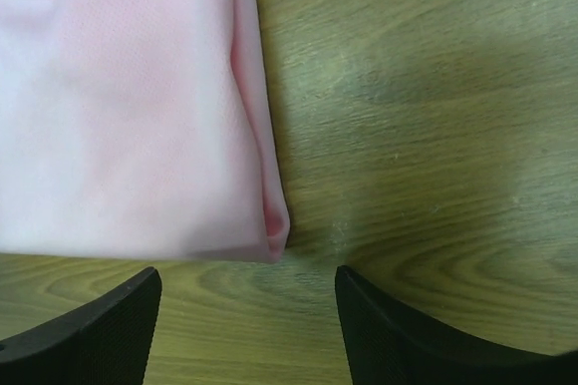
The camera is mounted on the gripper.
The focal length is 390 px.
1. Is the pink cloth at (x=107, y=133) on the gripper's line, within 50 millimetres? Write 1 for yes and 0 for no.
0
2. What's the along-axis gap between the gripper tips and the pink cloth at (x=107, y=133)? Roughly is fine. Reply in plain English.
Measured along the approach axis, the fingertips are short of the pink cloth at (x=107, y=133) by 6 centimetres.
